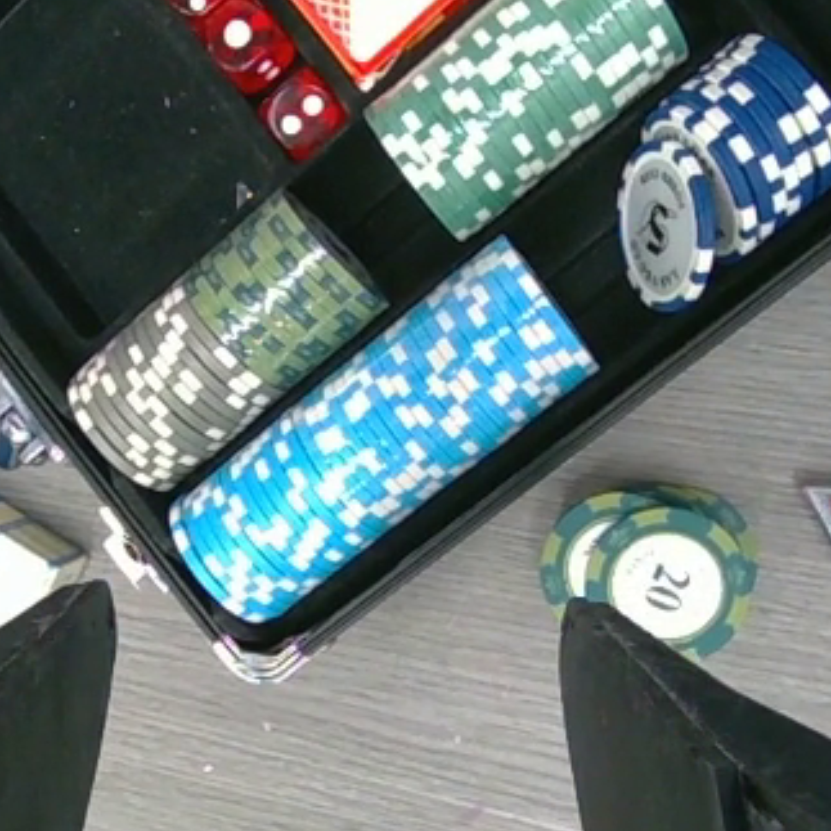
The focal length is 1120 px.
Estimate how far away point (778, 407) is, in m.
0.286
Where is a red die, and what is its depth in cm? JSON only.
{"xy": [250, 50], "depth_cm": 27.9}
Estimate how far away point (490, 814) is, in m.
0.317
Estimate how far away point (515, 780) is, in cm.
31.4
